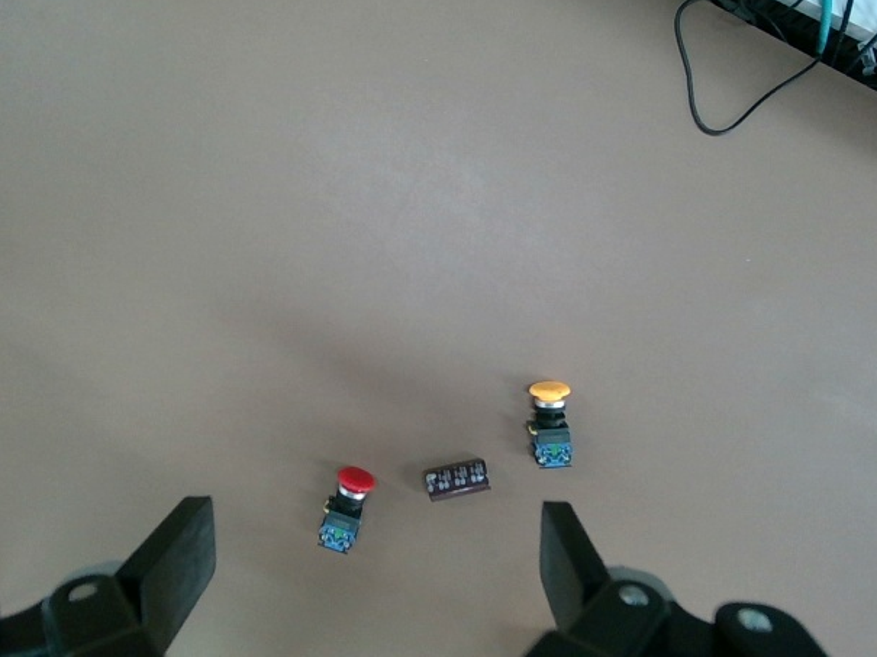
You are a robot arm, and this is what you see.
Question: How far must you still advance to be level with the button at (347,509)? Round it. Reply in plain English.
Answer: The axial distance from the jaws to the button at (347,509) is 15 inches.

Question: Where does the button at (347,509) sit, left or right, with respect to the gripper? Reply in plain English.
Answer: To line up with the button at (347,509), the gripper must shift left.

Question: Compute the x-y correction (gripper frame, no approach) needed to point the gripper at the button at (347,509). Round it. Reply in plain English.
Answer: The alignment correction needed for the button at (347,509) in the tool frame is 2 inches left and 7 inches down.

